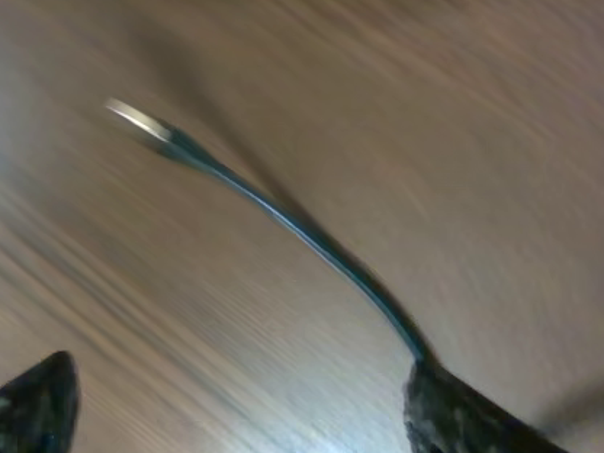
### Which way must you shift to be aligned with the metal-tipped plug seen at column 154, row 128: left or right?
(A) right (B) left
B

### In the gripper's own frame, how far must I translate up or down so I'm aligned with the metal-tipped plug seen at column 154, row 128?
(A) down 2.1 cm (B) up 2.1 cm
B

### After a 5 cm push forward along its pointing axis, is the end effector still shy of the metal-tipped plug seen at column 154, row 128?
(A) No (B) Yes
B

